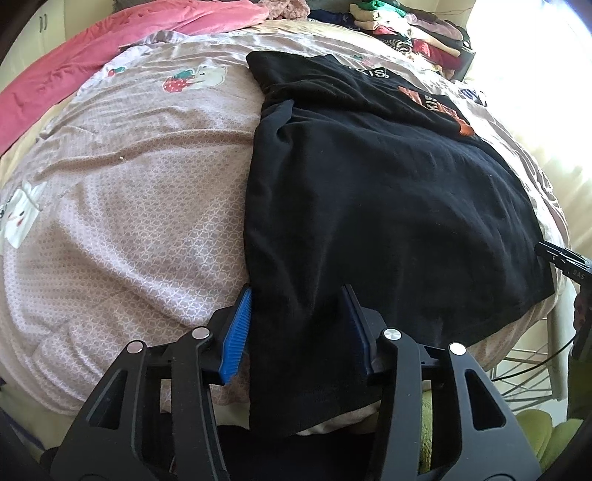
From where the picture was taken, the pale pink patterned quilt at pixel (147, 207) is about 11.9 cm away.
The offset in depth of the surface at (456, 249) relative to the surface at (109, 239) is 3.8 cm.
Measured point to point, the surface at (109, 239) and the pale pink patterned quilt at pixel (147, 207) are 3.3 cm apart.
The camera is separated from the surface at (339, 256) by 12.2 cm.
In terms of distance to the camera, between the surface at (360, 74) and the surface at (284, 420) the larger belongs to the surface at (360, 74).
Measured in 3D, the distance from the surface at (456, 249) to the surface at (284, 420) is 16.0 cm.
The range from the camera to the surface at (135, 192) is 12.2 cm.
